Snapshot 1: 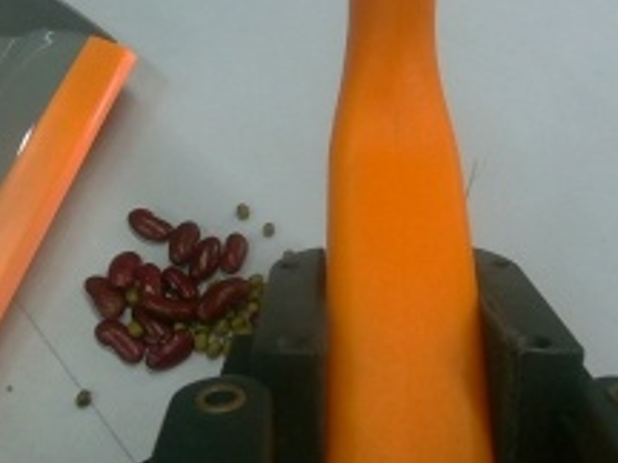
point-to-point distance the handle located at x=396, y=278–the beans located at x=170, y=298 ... 4.4 in
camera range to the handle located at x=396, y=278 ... 3.6 in
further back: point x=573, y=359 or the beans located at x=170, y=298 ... the beans located at x=170, y=298
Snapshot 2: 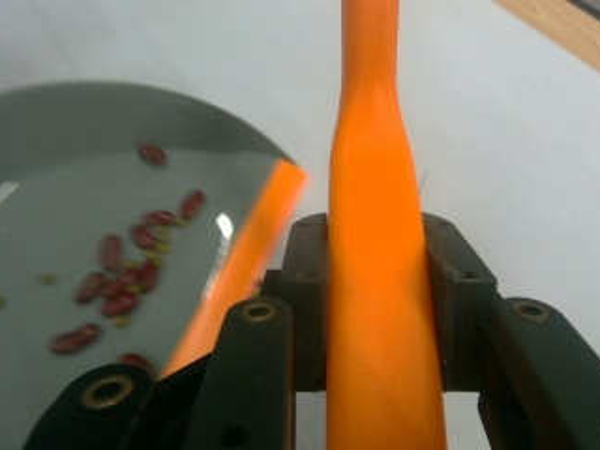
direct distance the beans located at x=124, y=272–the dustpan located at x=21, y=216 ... 2.4 in
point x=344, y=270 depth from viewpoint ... 3.4 in
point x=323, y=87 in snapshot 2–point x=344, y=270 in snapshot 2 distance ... 7.5 in
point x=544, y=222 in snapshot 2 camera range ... 8.0 in
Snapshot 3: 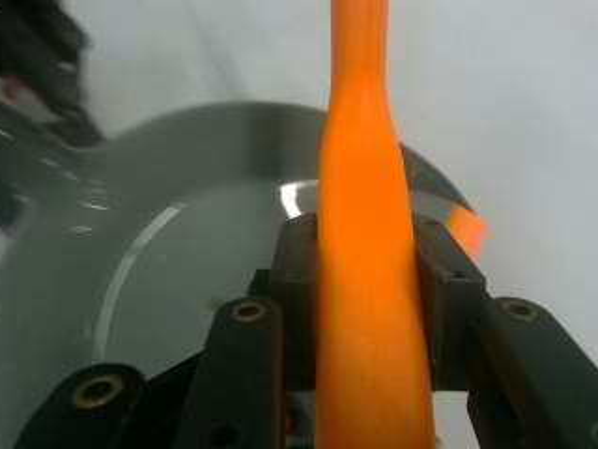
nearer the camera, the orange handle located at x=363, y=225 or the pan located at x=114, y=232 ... the orange handle
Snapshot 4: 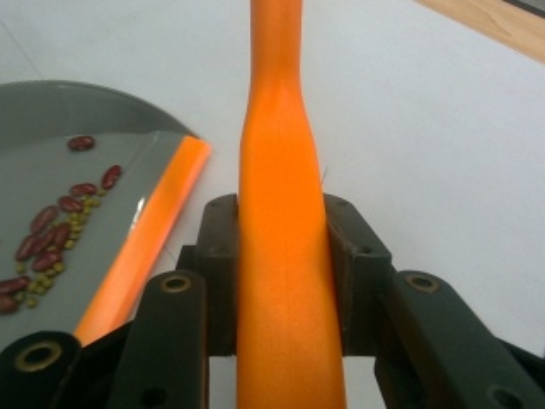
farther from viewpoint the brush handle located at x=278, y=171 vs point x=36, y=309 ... point x=36, y=309
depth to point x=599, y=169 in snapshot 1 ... 8.8 in
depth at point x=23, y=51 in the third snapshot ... 6.1 in
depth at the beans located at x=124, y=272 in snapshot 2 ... 7.5 in
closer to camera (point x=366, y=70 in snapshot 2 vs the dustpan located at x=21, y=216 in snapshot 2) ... point x=366, y=70 in snapshot 2
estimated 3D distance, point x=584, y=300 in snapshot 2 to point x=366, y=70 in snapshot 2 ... 6.1 in
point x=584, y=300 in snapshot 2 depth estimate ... 7.2 in
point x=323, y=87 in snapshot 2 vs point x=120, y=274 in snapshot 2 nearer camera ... point x=120, y=274 in snapshot 2
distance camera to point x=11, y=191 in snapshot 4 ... 8.2 in
